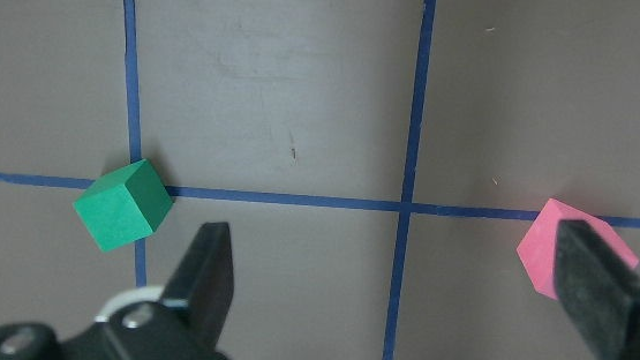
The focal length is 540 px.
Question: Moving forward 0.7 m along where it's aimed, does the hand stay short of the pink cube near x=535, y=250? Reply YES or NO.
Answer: NO

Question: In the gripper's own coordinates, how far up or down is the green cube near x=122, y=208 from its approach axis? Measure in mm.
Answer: 102 mm down

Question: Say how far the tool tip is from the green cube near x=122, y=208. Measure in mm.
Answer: Approx. 336 mm

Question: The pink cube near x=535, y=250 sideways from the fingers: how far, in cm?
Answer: 13.6 cm right

